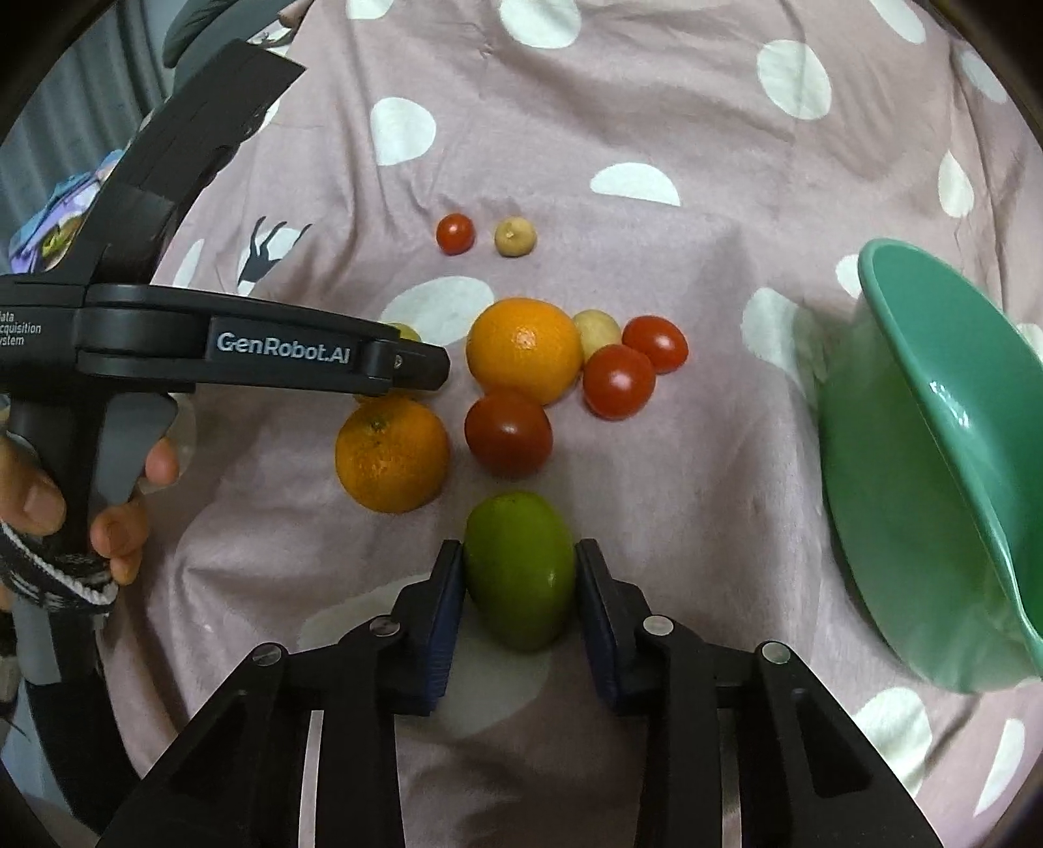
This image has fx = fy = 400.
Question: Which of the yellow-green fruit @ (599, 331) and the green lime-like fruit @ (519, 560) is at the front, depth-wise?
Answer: The green lime-like fruit.

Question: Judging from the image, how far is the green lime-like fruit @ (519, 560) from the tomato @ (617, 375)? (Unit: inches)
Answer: 3.2 inches.

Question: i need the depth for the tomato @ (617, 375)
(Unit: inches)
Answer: 5.7 inches.

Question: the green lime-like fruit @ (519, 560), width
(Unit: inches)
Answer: 1.2 inches.

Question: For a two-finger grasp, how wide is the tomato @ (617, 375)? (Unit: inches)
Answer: 1.1 inches.

